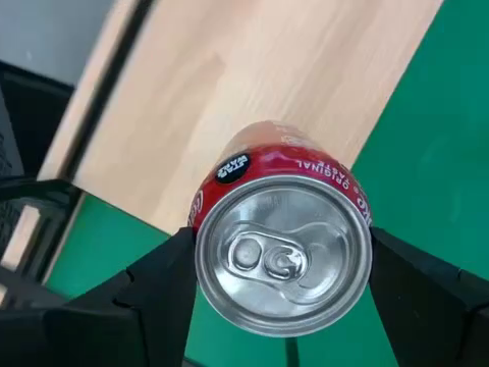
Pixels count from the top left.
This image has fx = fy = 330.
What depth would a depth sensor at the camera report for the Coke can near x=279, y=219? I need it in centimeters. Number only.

10.4

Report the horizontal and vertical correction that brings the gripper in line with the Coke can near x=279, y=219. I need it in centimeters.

0.1 left, 1.0 up

